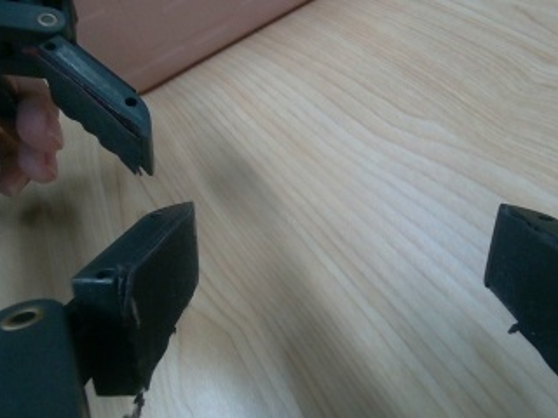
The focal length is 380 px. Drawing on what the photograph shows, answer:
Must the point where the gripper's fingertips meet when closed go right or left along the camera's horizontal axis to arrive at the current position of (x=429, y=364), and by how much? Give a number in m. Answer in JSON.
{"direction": "right", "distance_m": 0.028}

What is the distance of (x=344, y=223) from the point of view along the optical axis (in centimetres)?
14.6

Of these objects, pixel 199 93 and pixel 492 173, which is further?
pixel 199 93

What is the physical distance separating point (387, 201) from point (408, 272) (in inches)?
1.26

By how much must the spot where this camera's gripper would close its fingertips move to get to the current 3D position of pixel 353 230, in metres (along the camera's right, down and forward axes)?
(0.012, 0.002, 0.032)

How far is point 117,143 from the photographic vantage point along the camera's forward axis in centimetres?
11.9

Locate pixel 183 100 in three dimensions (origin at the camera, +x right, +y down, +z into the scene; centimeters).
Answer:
(-5.8, -6.7, 23.6)

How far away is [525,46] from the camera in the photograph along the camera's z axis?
0.177 m

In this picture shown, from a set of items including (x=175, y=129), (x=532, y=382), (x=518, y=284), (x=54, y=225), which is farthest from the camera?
(x=175, y=129)

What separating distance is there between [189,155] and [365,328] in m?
0.127

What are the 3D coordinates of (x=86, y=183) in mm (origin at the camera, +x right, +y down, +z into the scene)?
(-103, -14, 211)

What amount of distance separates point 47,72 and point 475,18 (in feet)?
0.682

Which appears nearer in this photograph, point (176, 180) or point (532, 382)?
point (532, 382)

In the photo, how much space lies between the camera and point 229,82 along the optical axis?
0.764 ft

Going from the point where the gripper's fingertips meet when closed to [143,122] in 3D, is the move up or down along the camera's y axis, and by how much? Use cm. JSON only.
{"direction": "up", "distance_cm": 3.1}

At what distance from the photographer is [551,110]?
14.9 centimetres

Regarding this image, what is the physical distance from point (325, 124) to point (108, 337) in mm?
146

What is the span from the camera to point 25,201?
216 mm

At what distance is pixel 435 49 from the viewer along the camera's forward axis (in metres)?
0.196

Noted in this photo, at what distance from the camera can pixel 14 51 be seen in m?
0.117

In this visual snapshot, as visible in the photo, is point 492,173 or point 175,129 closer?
point 492,173

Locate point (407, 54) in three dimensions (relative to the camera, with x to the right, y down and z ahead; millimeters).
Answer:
(69, -83, 200)

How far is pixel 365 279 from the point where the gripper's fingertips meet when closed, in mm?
29

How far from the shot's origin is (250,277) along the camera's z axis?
14.4cm

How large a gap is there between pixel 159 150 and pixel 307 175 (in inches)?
3.53

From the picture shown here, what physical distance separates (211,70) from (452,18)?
0.148m

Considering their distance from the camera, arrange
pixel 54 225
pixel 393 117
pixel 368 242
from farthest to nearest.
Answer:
pixel 54 225 > pixel 393 117 > pixel 368 242
